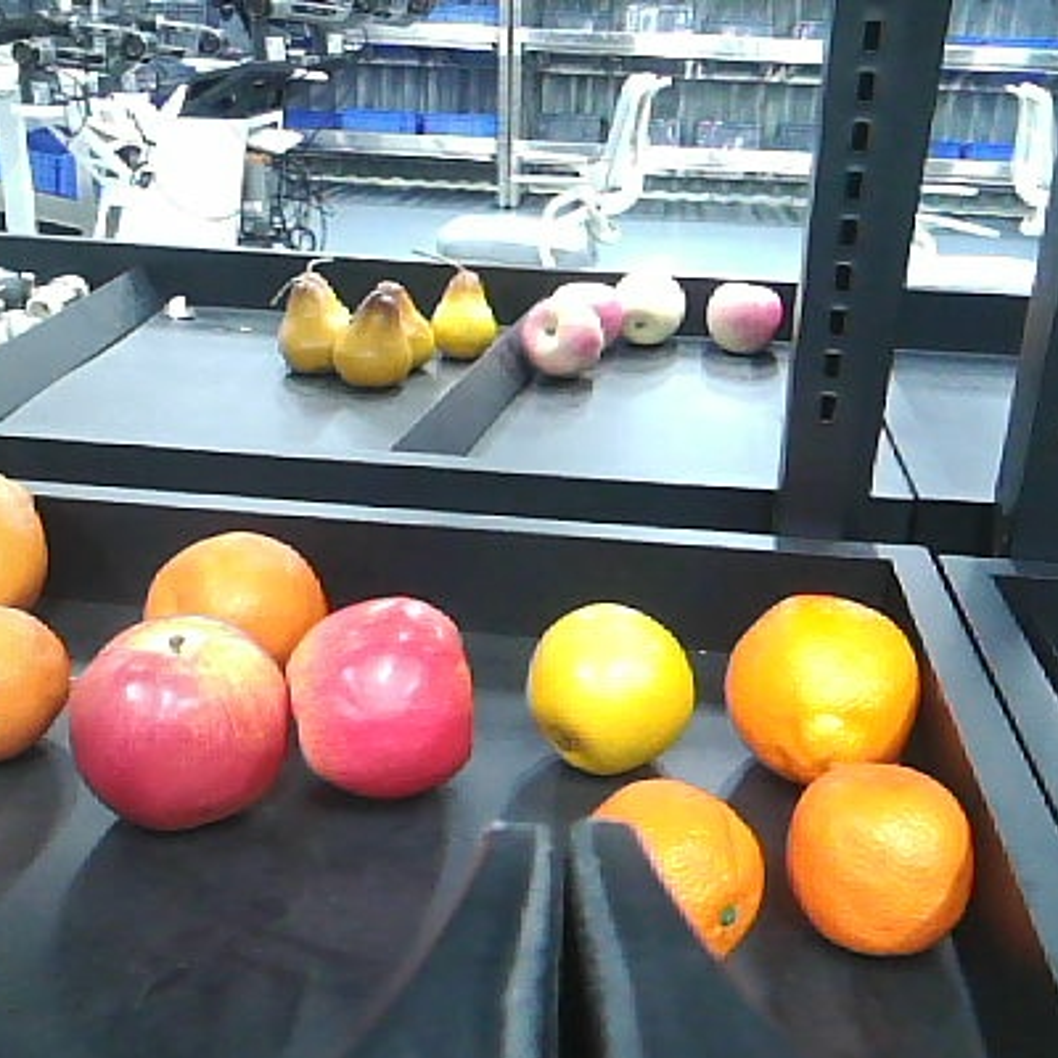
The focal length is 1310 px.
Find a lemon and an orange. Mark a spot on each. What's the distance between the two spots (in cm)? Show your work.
Lemon: at (607, 673), depth: about 61.7 cm
Orange: at (879, 834), depth: about 50.8 cm
Difference across the image: about 11.5 cm
Depth difference = 61.7 - 50.8 = 10.9 cm
Total distance = sqrt(difference across the image^2 + depth difference^2) = sqrt(11.5^2 + 10.9^2) = 15.8 cm
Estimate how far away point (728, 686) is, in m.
0.657
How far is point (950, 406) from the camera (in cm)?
128.4
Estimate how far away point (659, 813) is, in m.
0.504
